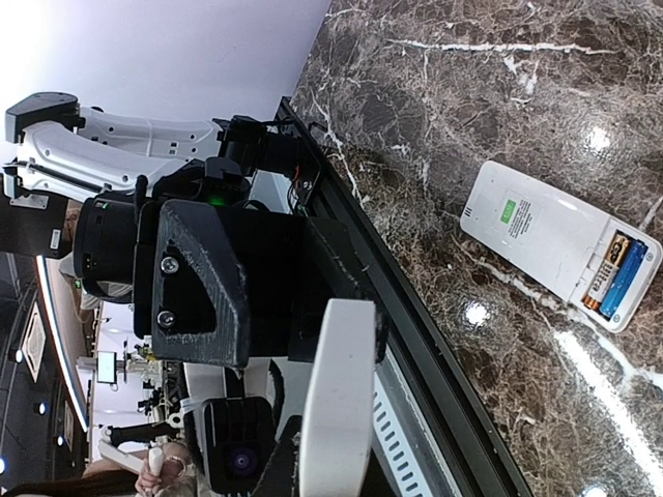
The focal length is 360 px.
The remote control at (547, 240) appears at a camera distance of 18 centimeters.
The surface at (238, 50) appears at a camera distance of 58 centimeters.
The batteries at (620, 279) appears at a camera distance of 14 centimeters.
The surface at (454, 266) appears at a camera distance of 26 centimeters.
